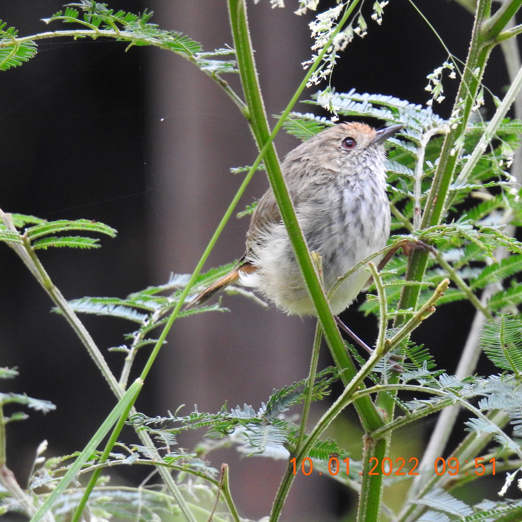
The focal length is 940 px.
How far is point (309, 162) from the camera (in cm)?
64.6
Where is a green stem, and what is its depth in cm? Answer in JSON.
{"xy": [310, 384], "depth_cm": 37.3}
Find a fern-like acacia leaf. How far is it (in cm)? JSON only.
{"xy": [68, 226], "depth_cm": 46.1}
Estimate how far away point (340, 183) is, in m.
0.608
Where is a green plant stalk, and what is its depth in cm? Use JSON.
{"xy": [290, 215], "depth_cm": 36.5}
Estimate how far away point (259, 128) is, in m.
0.358
